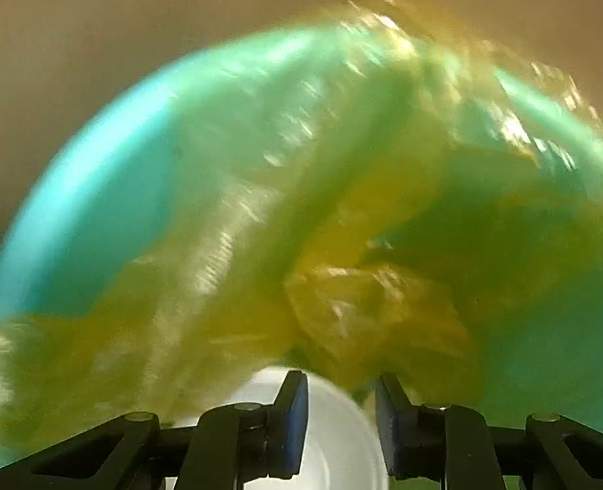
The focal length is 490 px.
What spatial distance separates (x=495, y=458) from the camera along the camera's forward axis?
0.243ft

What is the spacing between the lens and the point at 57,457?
74 mm

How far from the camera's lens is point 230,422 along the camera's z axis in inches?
3.58

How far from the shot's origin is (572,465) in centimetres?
6.7

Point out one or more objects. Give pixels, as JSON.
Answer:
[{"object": "round turquoise bin", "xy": [178, 172]}]

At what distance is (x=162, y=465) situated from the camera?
0.277ft

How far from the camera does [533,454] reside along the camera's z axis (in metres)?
0.08

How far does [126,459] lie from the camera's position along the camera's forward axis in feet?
0.25
